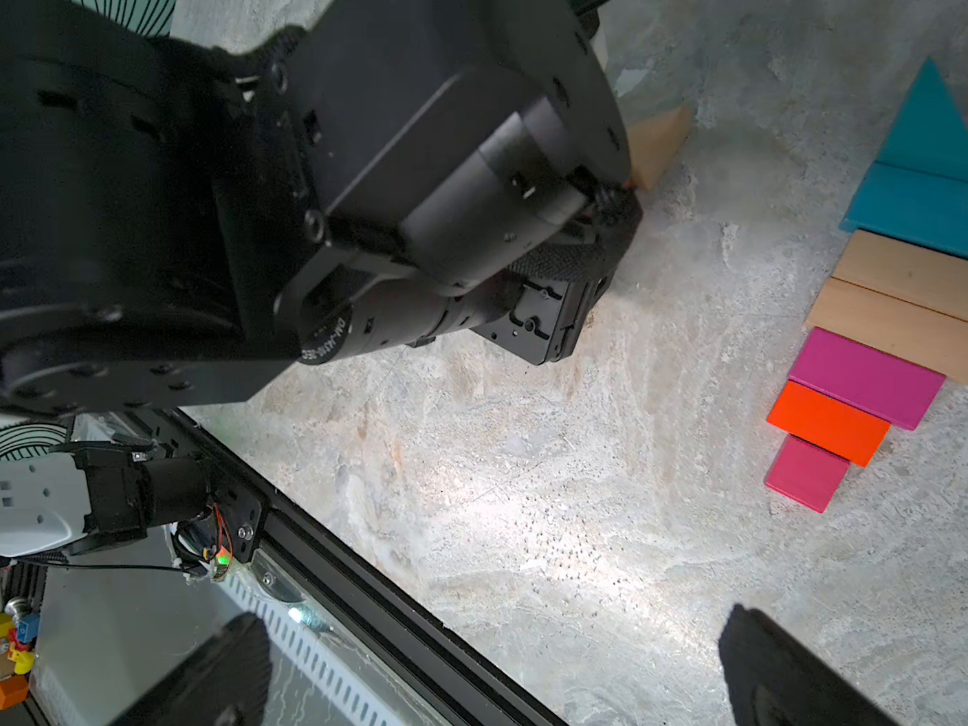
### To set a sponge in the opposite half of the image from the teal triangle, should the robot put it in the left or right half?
left

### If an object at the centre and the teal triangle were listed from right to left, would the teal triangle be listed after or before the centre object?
before

